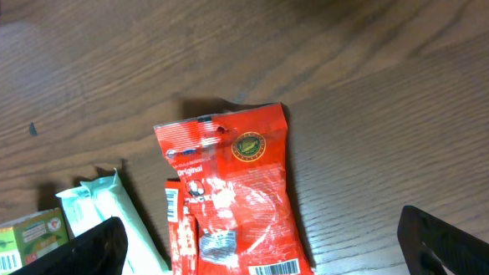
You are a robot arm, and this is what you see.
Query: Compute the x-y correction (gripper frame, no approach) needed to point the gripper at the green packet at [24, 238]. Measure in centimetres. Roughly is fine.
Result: 23 centimeters left, then 14 centimeters down
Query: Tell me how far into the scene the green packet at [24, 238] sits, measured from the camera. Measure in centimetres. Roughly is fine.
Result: 27 centimeters
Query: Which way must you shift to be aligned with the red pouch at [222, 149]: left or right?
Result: left
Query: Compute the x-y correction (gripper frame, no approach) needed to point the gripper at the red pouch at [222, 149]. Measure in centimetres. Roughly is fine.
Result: 3 centimeters left, then 4 centimeters down
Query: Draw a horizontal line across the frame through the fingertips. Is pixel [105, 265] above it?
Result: no
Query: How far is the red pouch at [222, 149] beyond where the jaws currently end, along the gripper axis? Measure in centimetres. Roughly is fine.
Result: 13 centimeters
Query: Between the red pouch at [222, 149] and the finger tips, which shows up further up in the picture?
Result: the red pouch at [222, 149]
